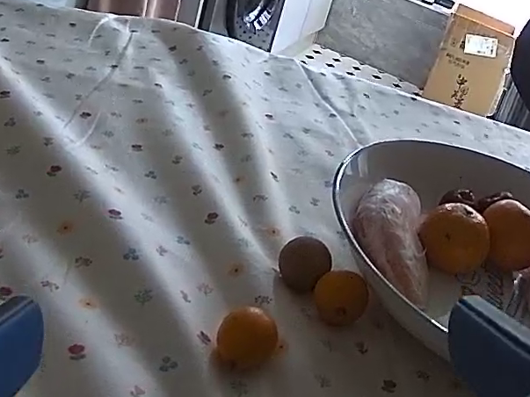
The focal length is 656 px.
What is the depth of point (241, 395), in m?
0.242
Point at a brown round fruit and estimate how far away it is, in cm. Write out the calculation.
Pixel: (306, 262)
Edges: (284, 284), (321, 241)
Apparent span = sqrt((321 - 284)**2 + (284 - 241)**2) = 57 px
True span ~ 2.7 cm
Distance from the camera = focal length * true span / apparent span = 656 * 2.7 / 57 = 31.1 cm
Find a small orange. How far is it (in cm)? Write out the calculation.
Pixel: (246, 337)
Edges: (237, 372), (259, 308)
Apparent span = sqrt((259 - 237)**2 + (372 - 308)**2) = 68 px
True span ~ 2.8 cm
Distance from the camera = focal length * true span / apparent span = 656 * 2.8 / 68 = 27.0 cm
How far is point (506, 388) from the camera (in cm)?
10.7
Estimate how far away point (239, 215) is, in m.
0.349
